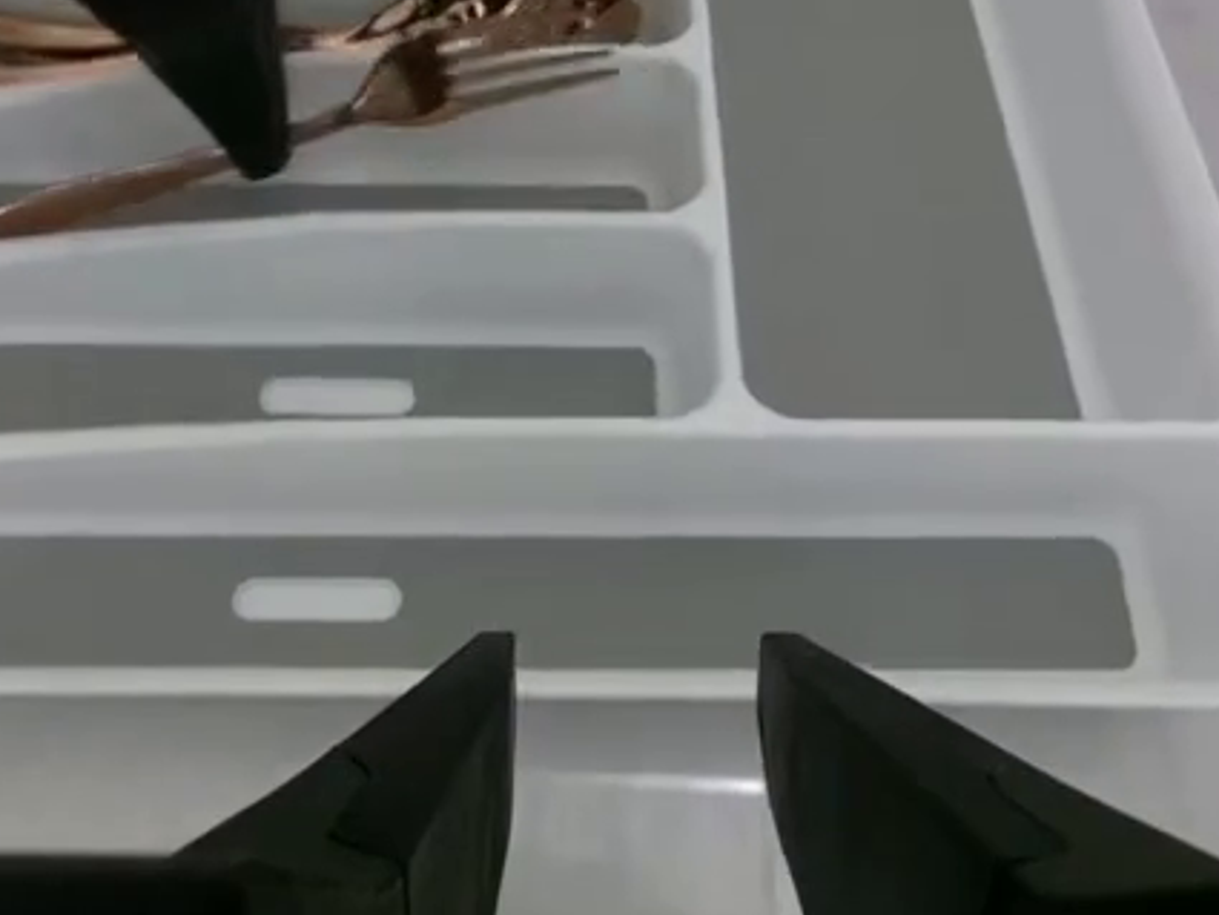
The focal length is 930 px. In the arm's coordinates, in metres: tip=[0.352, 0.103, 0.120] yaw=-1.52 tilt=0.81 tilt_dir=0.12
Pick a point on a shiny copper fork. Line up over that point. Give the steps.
Shiny copper fork: pixel (431, 84)
Where the gripper would land: (629, 806)
Offset right in the picture ≈ -0.051 m
Offset up in the picture ≈ 0.193 m
Picture right, in the arm's axes = (cos(yaw), sin(yaw)) = (cos(-1.52), sin(-1.52)) = (0.051, -0.999)
Picture up, in the arm's axes = (-sin(yaw), cos(yaw)) = (0.999, 0.051)
Move = offset right × picture right + offset up × picture up = -0.051 × (0.051, -0.999) + 0.193 × (0.999, 0.051) = (0.190, 0.061) m
Goal = tip + move = (0.352, 0.103) + (0.190, 0.061) = (0.542, 0.164) m
Length of the move = √(0.190² + 0.061²) = 0.200 m
Lined up before the move (within 0.02 m)? 0.200 ≥ 0.02, so no
